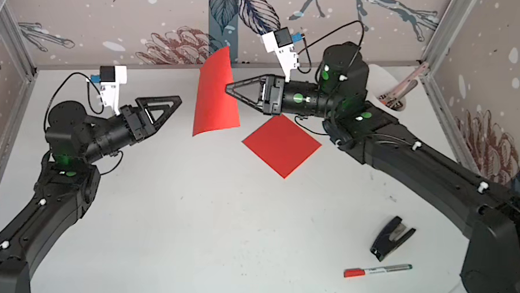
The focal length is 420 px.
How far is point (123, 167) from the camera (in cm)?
73.1
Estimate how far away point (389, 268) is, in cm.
85.4
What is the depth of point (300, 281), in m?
0.850
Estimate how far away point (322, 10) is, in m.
1.172
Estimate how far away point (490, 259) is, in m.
0.452
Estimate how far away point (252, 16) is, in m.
1.178
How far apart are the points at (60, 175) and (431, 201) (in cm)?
53.0
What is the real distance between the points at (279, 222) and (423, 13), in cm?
73.4
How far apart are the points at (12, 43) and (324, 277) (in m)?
0.994
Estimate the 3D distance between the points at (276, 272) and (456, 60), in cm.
79.6
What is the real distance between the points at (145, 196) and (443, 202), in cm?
62.5
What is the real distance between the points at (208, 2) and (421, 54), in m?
0.663
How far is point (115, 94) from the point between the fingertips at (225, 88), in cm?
19.3
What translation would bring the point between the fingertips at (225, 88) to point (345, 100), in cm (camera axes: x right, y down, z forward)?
17.7, 2.0, -10.0
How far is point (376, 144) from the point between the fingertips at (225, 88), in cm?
26.4
